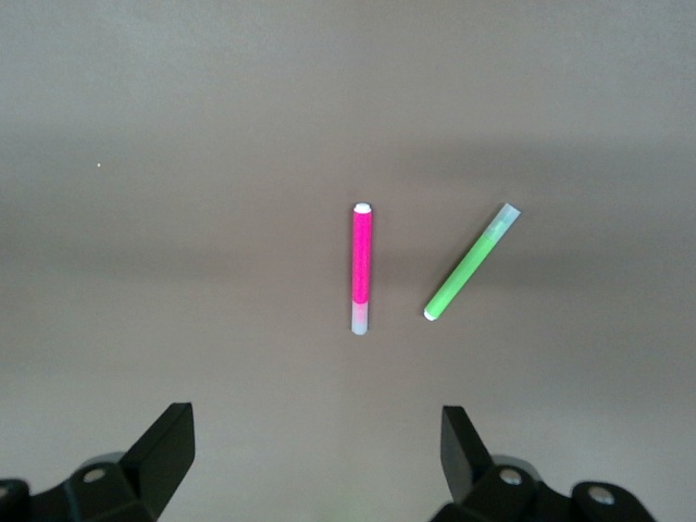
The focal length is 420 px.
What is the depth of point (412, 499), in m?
0.539
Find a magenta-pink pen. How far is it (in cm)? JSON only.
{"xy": [362, 270], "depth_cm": 39.2}
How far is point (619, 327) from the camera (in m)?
0.426
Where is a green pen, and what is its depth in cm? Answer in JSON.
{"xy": [471, 265], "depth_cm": 38.9}
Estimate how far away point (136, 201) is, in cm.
38.1
